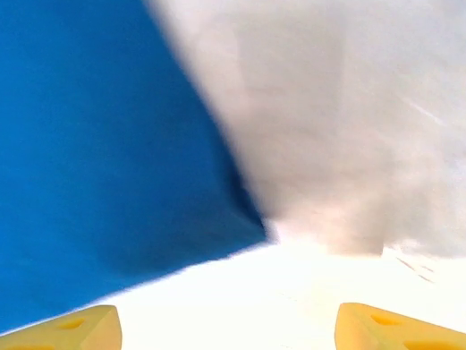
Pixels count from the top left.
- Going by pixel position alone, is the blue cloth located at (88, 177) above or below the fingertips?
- above
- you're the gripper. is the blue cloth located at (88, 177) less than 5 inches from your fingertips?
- yes
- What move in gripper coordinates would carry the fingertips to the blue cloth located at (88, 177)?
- 1.8 inches left, 1.0 inches up, 1.4 inches forward
